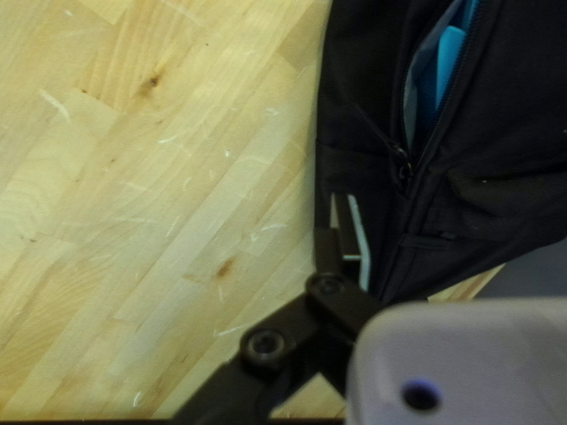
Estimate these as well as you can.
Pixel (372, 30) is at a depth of 0.275m.
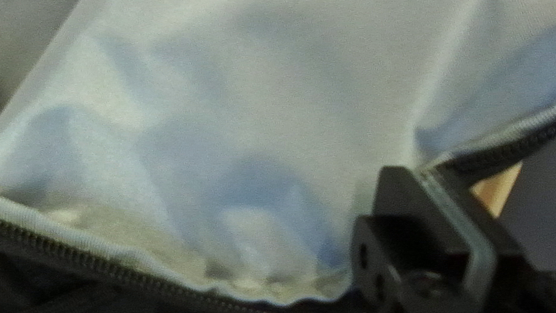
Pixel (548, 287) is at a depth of 0.129m.
